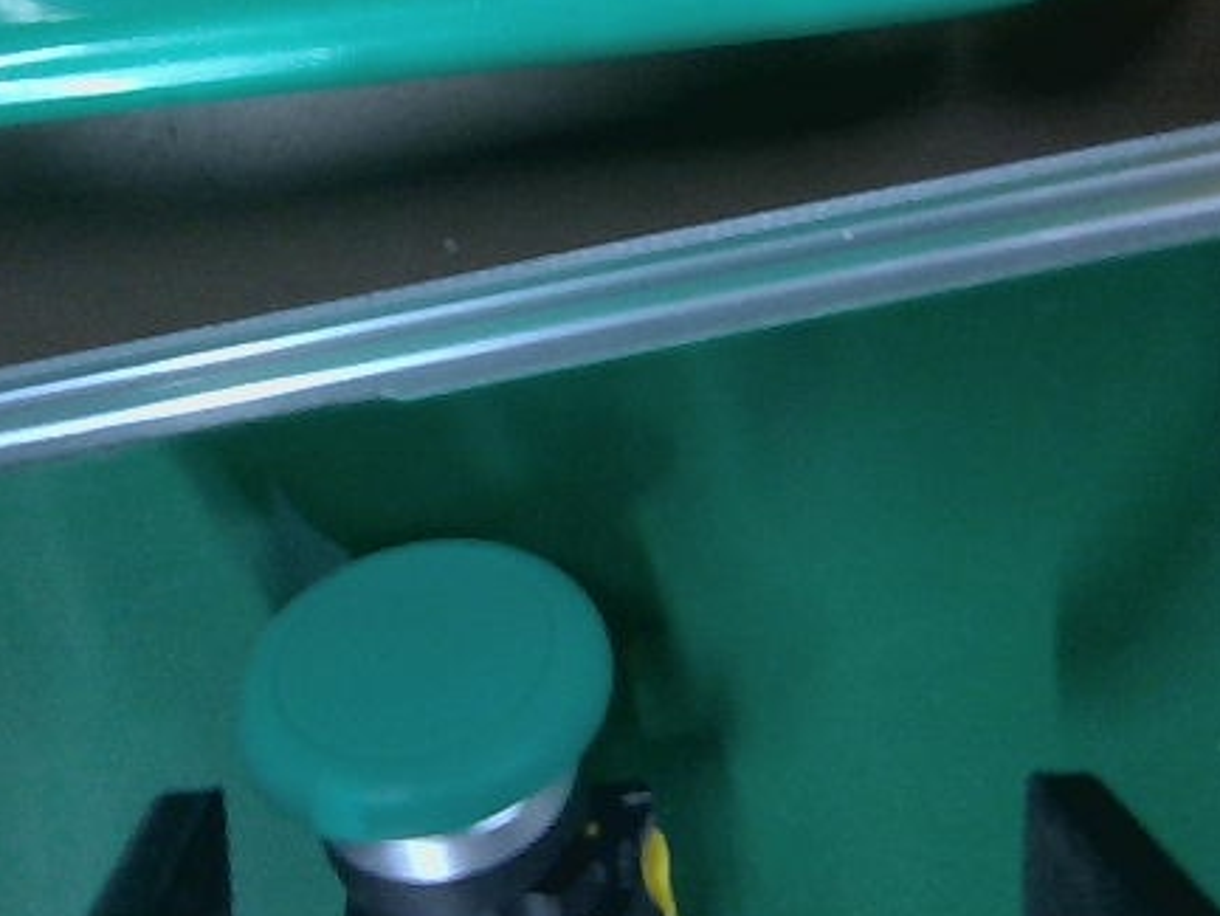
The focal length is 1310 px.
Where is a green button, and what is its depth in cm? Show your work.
Location: (432, 683)
Endpoints: (255, 768), (593, 606)
Apparent size = sqrt((593 - 255)**2 + (768 - 606)**2) = 375 px
Real size ~ 4.0 cm
Depth = focal length * real size / apparent size = 1310 * 4.0 / 375 = 14.0 cm
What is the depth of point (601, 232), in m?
0.21
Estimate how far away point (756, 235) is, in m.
0.15
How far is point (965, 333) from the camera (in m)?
0.14
